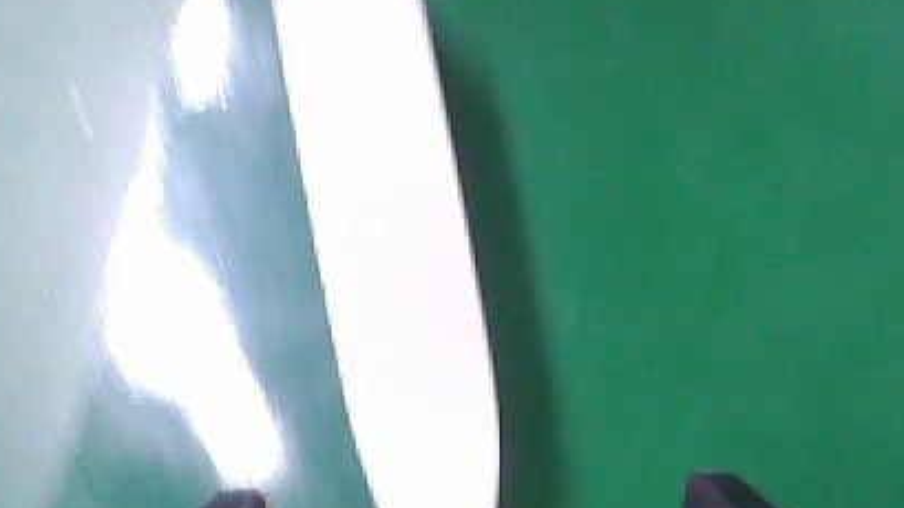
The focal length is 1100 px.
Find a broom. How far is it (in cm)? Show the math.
Location: (387, 303)
Opposite edges: (345, 402), (493, 375)
Apparent size = √((493 - 345)² + (402 - 375)²) = 150 px
Real size ≈ 3.7 cm
Distance = focal length · real size / apparent size = 1100 · 3.7 / 150 = 27.1 cm
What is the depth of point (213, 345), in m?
0.324
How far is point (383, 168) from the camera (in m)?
0.273
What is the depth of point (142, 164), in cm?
33.2
